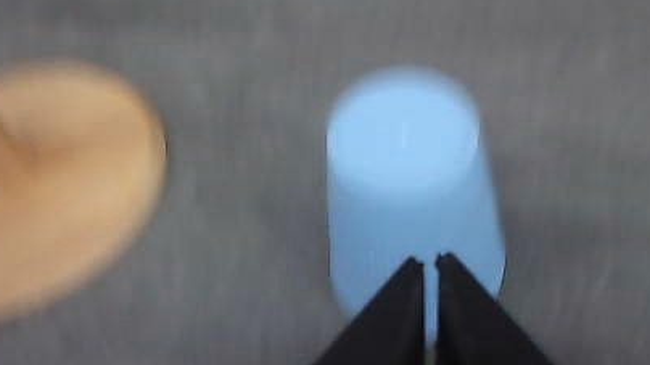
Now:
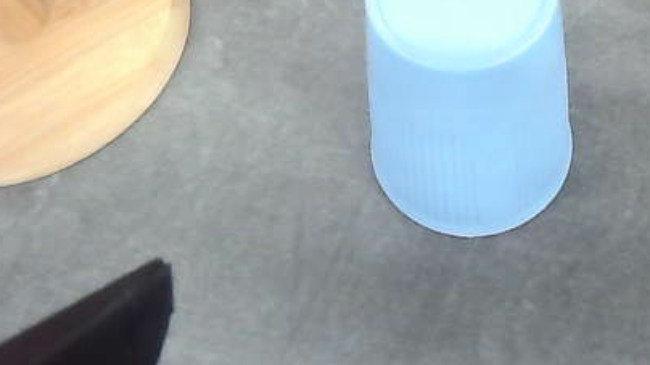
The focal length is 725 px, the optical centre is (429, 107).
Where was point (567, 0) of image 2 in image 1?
[494, 136]
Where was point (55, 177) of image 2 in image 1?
[39, 308]
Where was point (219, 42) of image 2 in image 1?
[193, 181]
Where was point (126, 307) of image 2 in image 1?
on the gripper
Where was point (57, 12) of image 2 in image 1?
[45, 158]
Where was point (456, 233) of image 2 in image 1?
hidden
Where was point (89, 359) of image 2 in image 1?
on the gripper
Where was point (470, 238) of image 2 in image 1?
hidden
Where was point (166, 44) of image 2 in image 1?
[146, 184]
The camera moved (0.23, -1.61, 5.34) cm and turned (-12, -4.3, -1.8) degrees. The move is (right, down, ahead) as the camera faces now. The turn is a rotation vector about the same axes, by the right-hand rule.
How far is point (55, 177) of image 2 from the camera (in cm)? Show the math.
Same point in image 1: (39, 308)
Lens distortion: small
Corrected for the turn = (39, 308) rotated by (12, 4.3, 1.8) degrees = (114, 136)
Parallax in x = 114 - 55 = 59 px
Pixels from centre = 114 - 429 = -315 px
Depth = (focal length × move right - pixels from centre × move ahead) / parallax = (725 × 0.23 - (-315) × 5.34) / 59 = (166.75 - (-1682.1)) / 59 = 1848.85 / 59 = 31.3 cm
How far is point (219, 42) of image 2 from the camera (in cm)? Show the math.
Same point in image 1: (193, 181)
Lens distortion: small
Corrected for the turn = (193, 181) rotated by (12, 4.3, 1.8) degrees = (252, 22)
Parallax in x = 252 - 219 = 33 px
Pixels from centre = 252 - 429 = -177 px
Depth = (focal length × move right - pixels from centre × move ahead) / parallax = (725 × 0.23 - (-177) × 5.34) / 33 = (166.75 - (-945.18)) / 33 = 1111.93 / 33 = 33.7 cm
